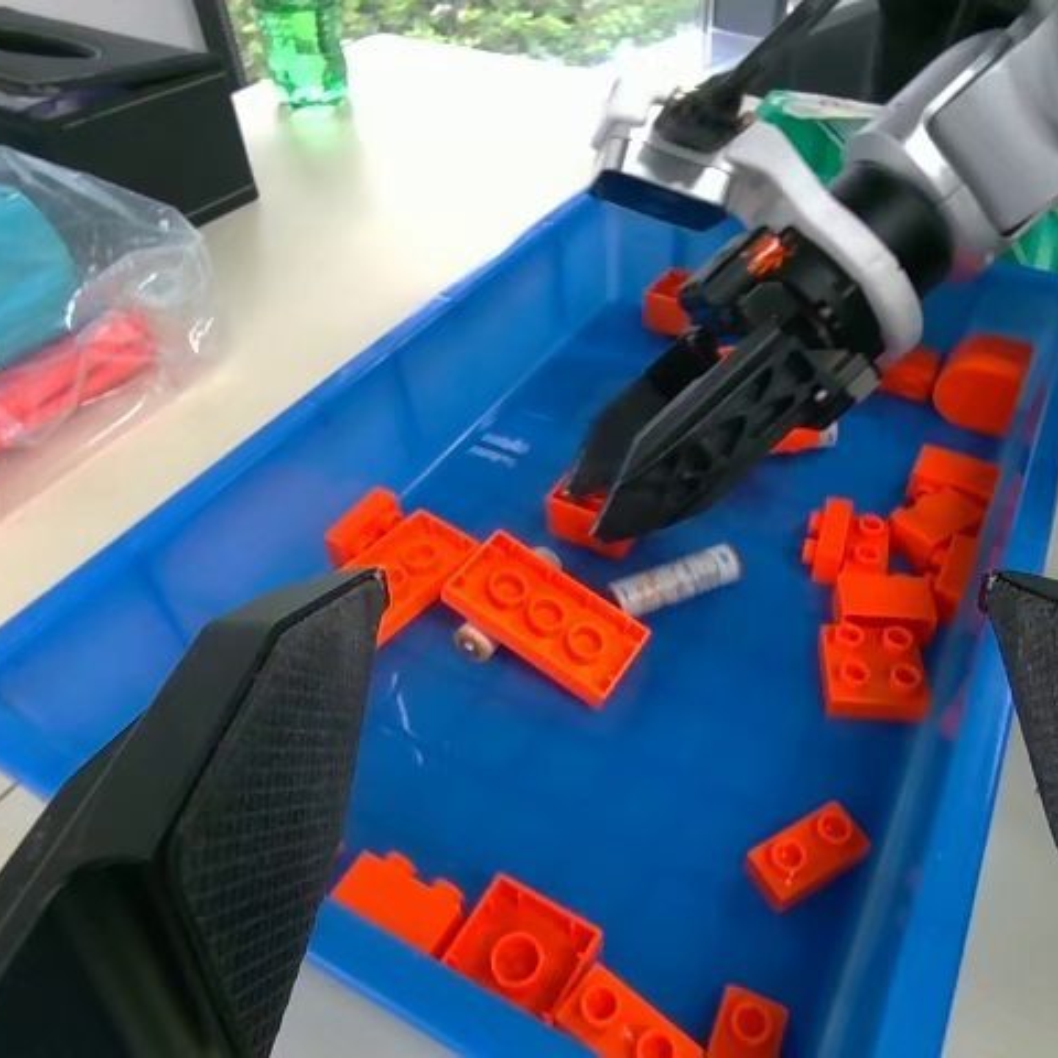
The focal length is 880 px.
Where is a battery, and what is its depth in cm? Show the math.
Pixel: (642, 594)
Edge pixels: (618, 602), (736, 560)
Size in pixels = sqrt((736 - 618)^2 + (602 - 560)^2) = 125 px
Actual size: about 4.3 cm
Depth = focal length * actual size / size in pixels = 880 * 4.3 / 125 = 30.3 cm
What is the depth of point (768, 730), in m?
0.258
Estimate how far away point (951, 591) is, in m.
0.279
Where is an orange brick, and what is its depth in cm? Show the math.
Pixel: (823, 843)
Edge pixels: (759, 886), (853, 824)
Size in pixels = sqrt((853 - 759)^2 + (886 - 824)^2) = 113 px
Actual size: about 2.9 cm
Depth = focal length * actual size / size in pixels = 880 * 2.9 / 113 = 22.6 cm
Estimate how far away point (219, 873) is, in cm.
6.2
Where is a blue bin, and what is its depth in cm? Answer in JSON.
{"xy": [629, 810], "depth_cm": 24.0}
